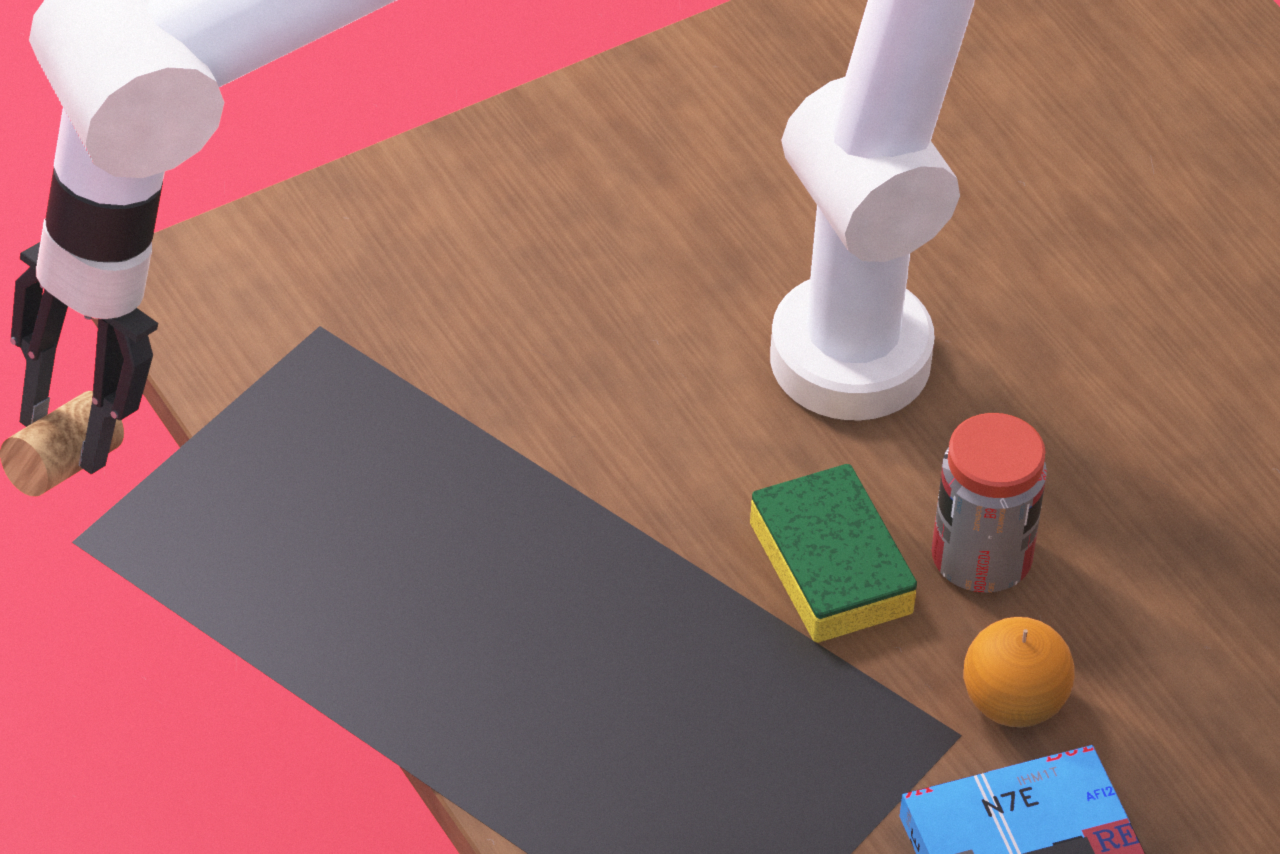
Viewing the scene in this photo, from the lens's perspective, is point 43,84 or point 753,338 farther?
point 43,84

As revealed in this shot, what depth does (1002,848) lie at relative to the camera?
2625mm

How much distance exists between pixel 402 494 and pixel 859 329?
0.311 meters

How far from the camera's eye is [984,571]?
9.047 feet

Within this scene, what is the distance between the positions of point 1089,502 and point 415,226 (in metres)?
0.494

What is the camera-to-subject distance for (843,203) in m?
2.718

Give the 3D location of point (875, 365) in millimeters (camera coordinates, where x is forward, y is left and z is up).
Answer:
(2854, -152, 40)

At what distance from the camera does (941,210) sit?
275.0 cm

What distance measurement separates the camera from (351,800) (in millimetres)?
3495

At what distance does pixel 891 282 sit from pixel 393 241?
14.19 inches

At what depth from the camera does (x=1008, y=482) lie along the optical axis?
269.8 centimetres

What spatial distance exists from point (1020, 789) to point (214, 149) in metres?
1.503

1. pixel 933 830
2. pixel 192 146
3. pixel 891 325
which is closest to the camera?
pixel 192 146

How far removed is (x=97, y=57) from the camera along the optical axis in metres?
2.386

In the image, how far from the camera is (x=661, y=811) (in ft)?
8.741

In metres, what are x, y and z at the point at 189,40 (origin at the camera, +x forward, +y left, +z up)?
(2.400, 0.244, 0.210)

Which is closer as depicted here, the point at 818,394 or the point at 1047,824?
the point at 1047,824
